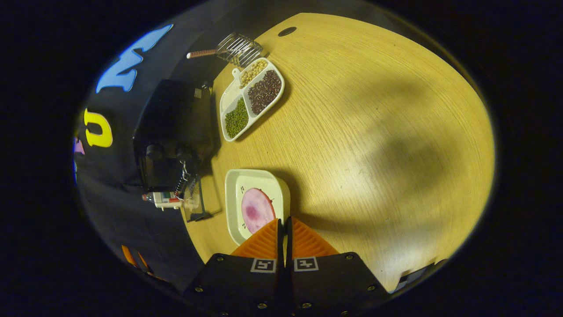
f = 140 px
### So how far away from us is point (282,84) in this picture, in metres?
about 0.168 m

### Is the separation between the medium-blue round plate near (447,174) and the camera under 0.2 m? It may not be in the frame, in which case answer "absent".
absent

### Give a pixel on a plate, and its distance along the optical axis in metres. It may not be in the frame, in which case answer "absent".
(246,178), 0.211 m

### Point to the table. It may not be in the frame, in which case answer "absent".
(373,132)

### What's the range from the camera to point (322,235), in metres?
about 0.136 m

